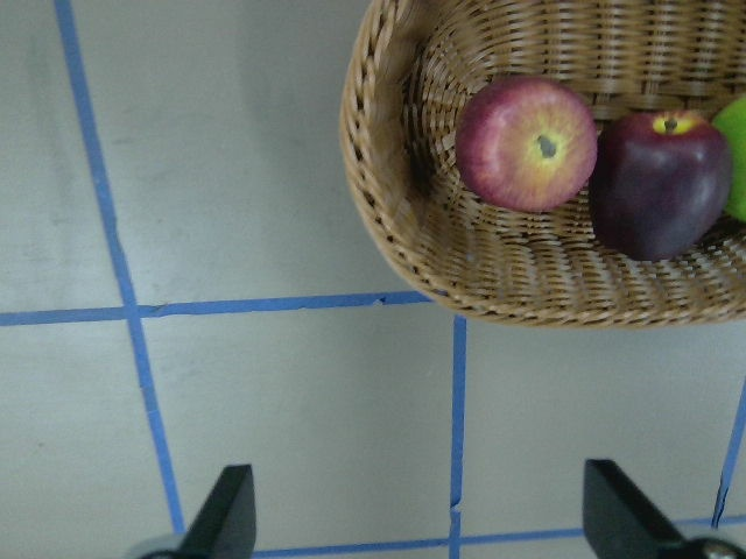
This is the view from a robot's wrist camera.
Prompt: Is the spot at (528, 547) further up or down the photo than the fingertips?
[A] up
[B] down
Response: B

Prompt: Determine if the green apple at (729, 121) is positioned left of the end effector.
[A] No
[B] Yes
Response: A

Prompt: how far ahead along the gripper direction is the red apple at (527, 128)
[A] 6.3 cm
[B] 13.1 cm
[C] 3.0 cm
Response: B

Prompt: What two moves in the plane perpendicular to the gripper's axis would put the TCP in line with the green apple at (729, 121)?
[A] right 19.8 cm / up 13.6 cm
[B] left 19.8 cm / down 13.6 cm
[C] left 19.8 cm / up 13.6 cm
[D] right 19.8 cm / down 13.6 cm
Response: A

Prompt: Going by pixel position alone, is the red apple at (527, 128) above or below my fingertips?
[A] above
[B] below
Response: A

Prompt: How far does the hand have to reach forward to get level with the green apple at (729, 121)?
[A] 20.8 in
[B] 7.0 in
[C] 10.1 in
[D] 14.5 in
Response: B

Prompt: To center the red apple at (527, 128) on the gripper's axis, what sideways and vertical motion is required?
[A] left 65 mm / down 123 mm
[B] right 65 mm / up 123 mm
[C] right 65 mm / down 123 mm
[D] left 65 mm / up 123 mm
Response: B

